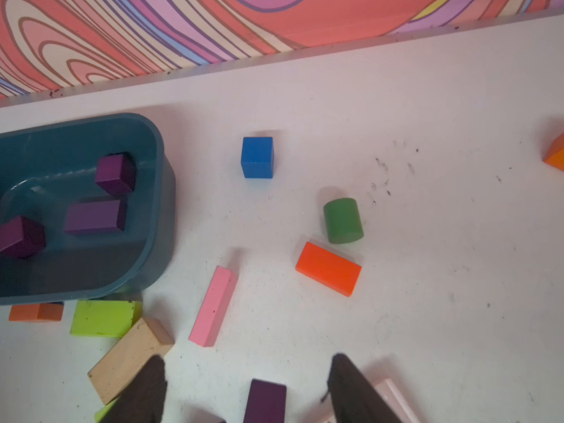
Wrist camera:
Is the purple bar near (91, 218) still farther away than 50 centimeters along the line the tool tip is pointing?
no
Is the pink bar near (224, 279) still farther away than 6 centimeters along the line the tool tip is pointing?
yes
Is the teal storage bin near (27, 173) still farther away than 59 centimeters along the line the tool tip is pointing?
no
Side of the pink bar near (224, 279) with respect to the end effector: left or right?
left
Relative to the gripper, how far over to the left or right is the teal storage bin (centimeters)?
26.7 centimeters to the left
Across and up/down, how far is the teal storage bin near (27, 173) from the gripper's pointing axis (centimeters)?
26.7 centimeters to the left, then 2.4 centimeters down
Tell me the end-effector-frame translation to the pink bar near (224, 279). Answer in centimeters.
2.0 centimeters to the left, then 6.7 centimeters down, then 12.8 centimeters forward
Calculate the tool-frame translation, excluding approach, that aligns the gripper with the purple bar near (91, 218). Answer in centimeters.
16.7 centimeters to the left, then 5.1 centimeters down
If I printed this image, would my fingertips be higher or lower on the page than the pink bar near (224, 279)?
lower
